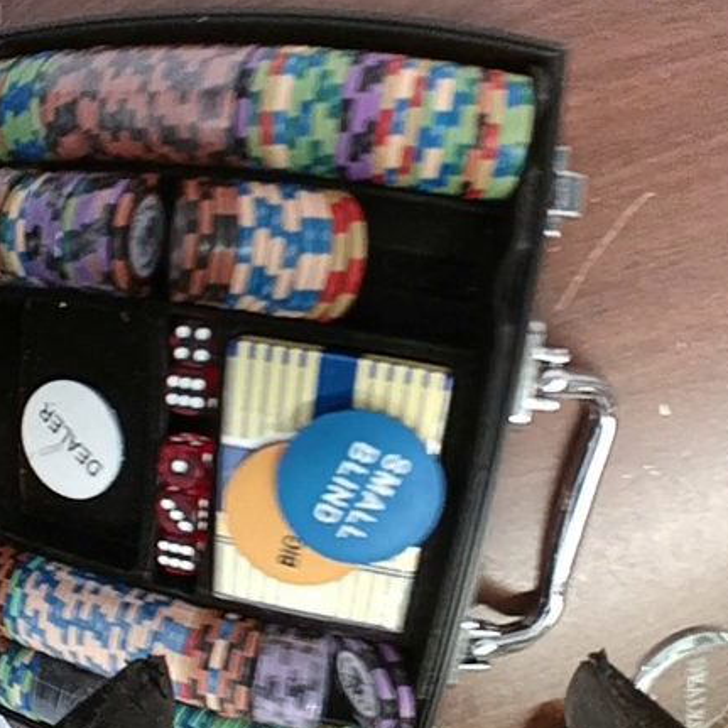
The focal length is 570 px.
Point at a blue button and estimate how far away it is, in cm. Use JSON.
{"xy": [360, 487], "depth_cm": 16.3}
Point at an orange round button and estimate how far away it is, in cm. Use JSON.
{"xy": [259, 529], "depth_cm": 17.4}
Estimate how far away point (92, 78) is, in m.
0.141
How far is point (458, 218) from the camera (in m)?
0.168
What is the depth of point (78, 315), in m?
0.192
